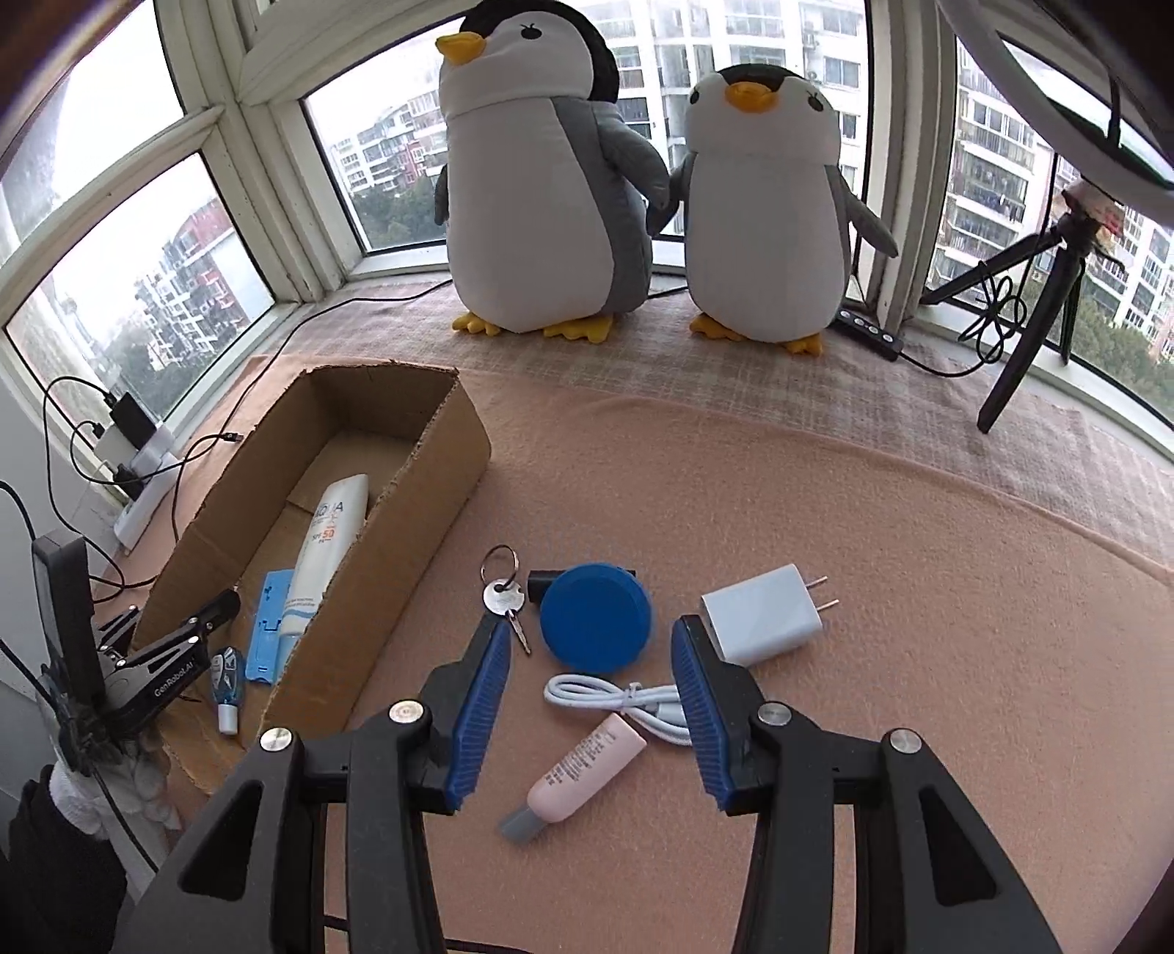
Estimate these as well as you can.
Does the blue round case surpass 67 millimetres in width? (Y/N)
Answer: N
Please compare the blue round case and the pink tube and say which is nearer to the camera. Reply in plain English.
Answer: Looking at the blue round case and the pink tube, the camera sits closer to the pink tube.
Compute the depth of the white charger plug in camera coordinates. Measure in mm. Reply in plain English.
Answer: The picture puts the white charger plug at a depth of 180 millimetres.
Looking at this photo, what's the depth of the small blue-white bottle? Measure in mm. Reply in plain English.
Answer: In camera coordinates, the small blue-white bottle has a depth of 195 millimetres.
